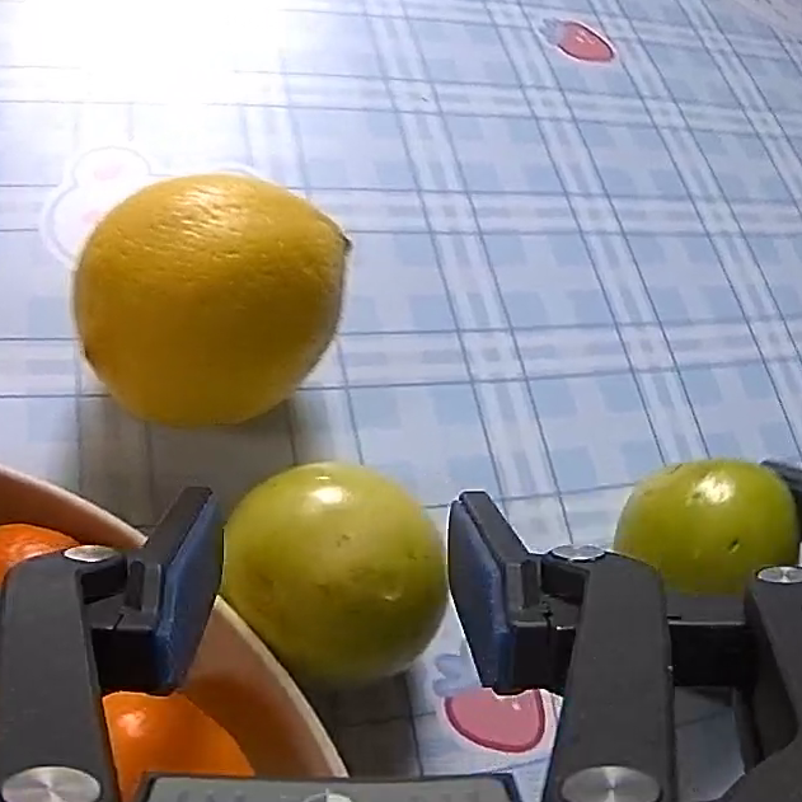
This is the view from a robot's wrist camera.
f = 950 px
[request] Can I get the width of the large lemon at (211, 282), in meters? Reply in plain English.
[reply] The width across the large lemon at (211, 282) works out to 0.057 meters.
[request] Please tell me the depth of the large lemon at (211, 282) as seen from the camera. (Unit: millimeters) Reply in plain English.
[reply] Looking through the camera, the large lemon at (211, 282) is about 189 millimeters away.
